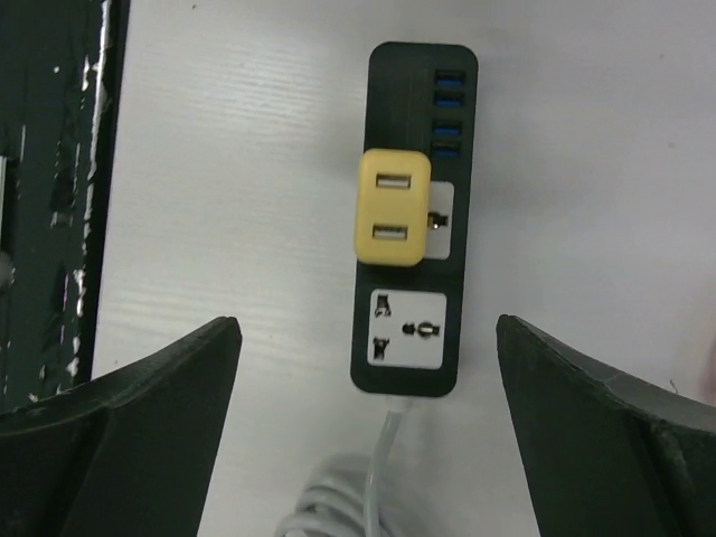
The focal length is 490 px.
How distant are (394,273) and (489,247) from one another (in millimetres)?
61

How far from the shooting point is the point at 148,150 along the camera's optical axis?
0.829 ft

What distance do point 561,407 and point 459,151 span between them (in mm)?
140

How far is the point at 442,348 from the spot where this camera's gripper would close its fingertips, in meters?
0.08

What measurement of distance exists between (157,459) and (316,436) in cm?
17.2

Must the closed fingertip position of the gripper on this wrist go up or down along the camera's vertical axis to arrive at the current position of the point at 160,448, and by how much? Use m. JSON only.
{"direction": "down", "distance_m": 0.018}

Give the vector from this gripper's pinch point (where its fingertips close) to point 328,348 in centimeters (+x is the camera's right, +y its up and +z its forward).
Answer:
(-1.8, -2.5, 10.5)

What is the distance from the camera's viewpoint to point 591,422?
0.278 ft

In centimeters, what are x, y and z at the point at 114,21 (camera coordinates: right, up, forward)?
(-12.4, 12.6, 24.9)

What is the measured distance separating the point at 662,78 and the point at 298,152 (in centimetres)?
18.5

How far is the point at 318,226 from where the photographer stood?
250 millimetres

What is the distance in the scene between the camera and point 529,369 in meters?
0.12

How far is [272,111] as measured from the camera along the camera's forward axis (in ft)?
0.81

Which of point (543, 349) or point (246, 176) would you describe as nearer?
point (543, 349)

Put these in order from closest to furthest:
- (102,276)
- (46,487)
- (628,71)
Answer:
(46,487), (628,71), (102,276)

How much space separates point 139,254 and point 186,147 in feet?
0.20

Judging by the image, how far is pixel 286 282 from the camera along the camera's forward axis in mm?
253

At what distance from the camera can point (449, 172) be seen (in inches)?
8.40

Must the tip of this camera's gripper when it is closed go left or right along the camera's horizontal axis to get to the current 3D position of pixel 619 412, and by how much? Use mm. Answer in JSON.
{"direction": "right", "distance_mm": 39}

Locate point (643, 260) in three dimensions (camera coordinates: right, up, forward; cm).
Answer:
(14.5, 0.4, 24.0)

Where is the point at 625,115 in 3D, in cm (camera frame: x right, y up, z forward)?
(13.3, 7.6, 23.6)

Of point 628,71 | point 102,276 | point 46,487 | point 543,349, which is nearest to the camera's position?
point 46,487

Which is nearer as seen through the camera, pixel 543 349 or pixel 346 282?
pixel 543 349

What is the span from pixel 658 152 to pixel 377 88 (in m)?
0.14

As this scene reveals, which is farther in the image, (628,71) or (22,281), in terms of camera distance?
(22,281)

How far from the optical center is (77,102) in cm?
25.2

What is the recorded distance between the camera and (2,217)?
25.8 cm
